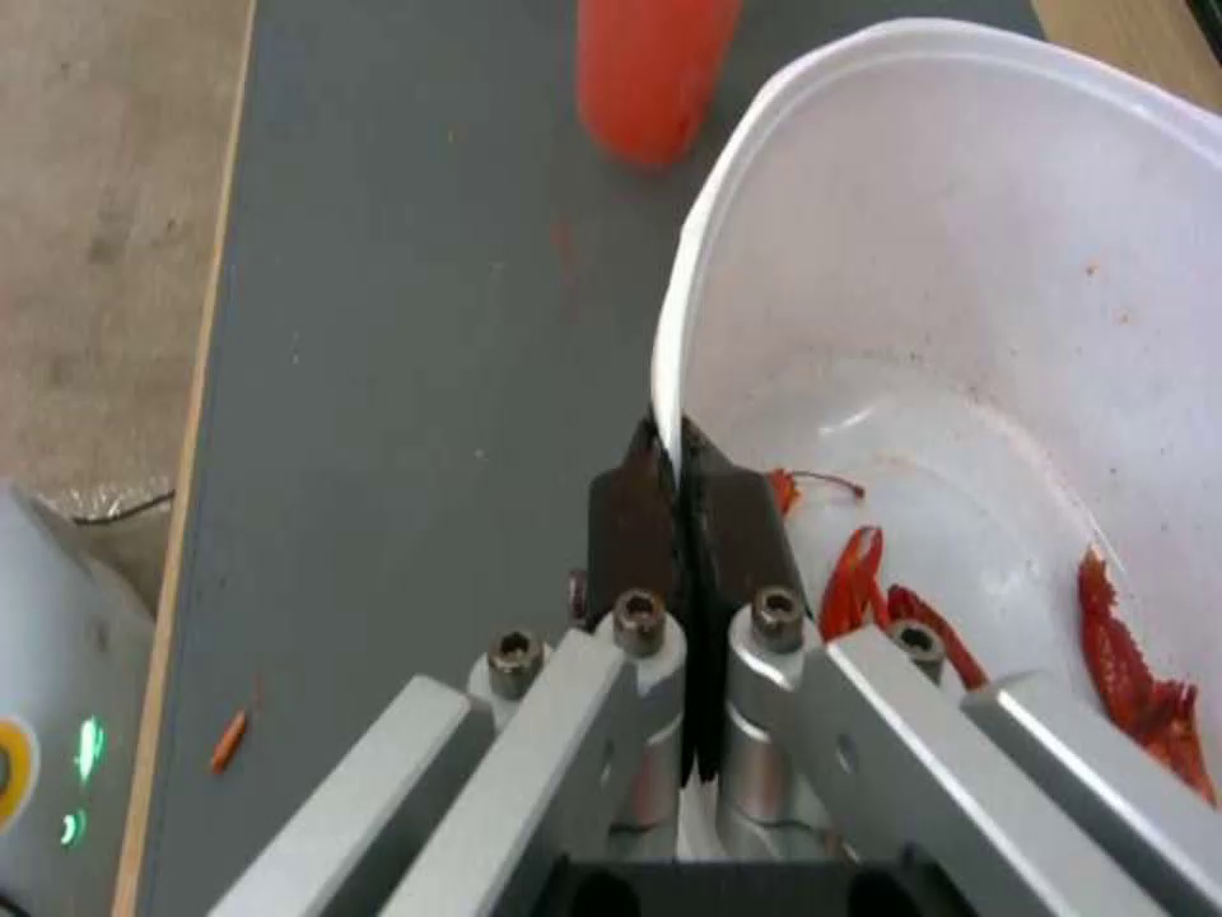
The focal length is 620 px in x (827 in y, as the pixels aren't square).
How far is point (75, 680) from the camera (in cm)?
63.4
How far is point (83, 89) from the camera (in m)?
1.109
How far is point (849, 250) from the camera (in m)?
0.203
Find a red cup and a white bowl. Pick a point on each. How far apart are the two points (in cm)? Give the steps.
Red cup: at (649, 64), depth: about 22.3 cm
White bowl: at (969, 256), depth: about 20.4 cm
Gap in the image plane: about 12.0 cm
Depth gap = 22.3 - 20.4 = 1.9 cm
Total distance = sqrt(gap in the image plane^2 + depth gap^2) = sqrt(12.0^2 + 1.9^2) = 12.1 cm
